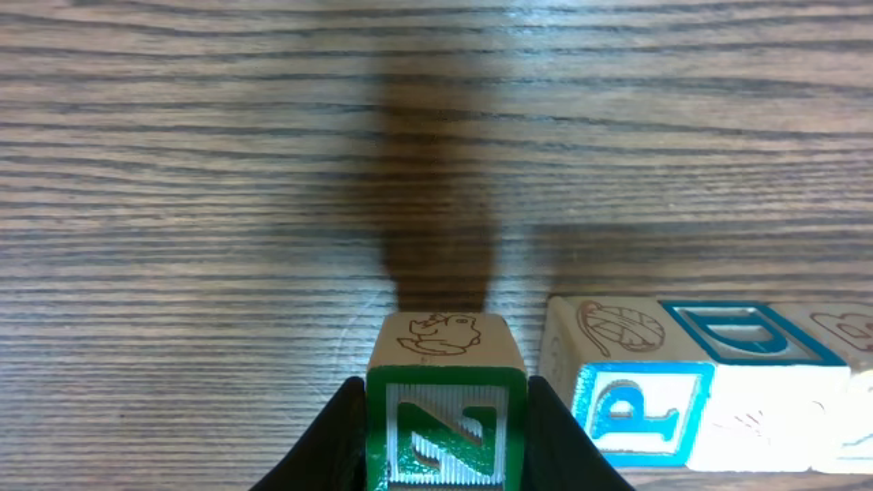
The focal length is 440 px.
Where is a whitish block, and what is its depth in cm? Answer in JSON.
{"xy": [838, 322], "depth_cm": 11.2}
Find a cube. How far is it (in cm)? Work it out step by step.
Position in the image: (446, 377)
Opposite edges: (367, 401), (525, 401)
Apparent size = 525 - 367 = 158 px
Actual size ≈ 3.0 cm
Depth = focal length * actual size / apparent size = 440 * 3.0 / 158 = 8.4 cm
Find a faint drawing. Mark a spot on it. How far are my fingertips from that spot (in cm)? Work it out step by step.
Where the fingertips would meet: at (433, 403), depth ≈ 9.5 cm
Faint drawing: at (446, 334), depth ≈ 9.8 cm
Ahead = object depth - fingertip depth = 9.8 - 9.5 = 0.3 cm
Right of the fingertips ≈ 0.3 cm
Down from the fingertips ≈ -1.4 cm
Total distance = sqrt(ahead^2 + right^2 + down^2) = sqrt(0.3^2 + 0.3^2 + (-1.4)^2) = 1.5 cm
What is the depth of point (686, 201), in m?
0.11
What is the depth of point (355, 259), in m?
0.12
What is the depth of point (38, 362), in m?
0.13
